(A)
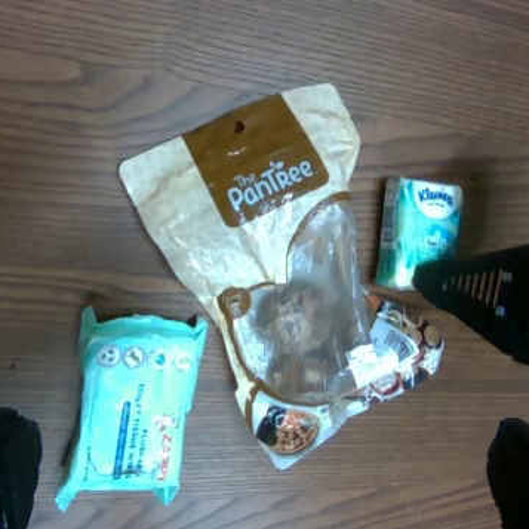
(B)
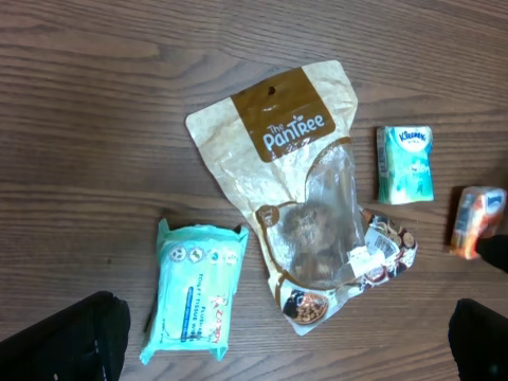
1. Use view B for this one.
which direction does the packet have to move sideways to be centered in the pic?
Left.
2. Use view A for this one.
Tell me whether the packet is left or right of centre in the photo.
Right.
